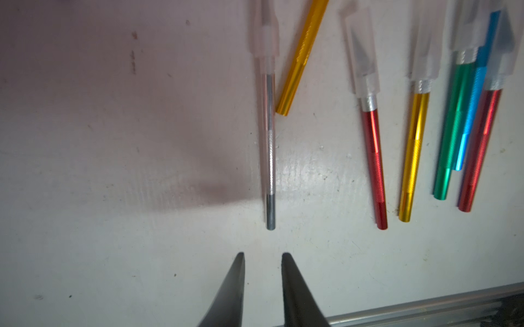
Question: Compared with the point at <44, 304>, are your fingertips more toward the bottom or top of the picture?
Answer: Top

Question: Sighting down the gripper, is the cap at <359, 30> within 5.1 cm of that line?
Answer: No

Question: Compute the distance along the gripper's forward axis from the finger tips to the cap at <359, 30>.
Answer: 56 mm

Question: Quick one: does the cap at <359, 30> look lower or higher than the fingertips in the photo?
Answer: Higher

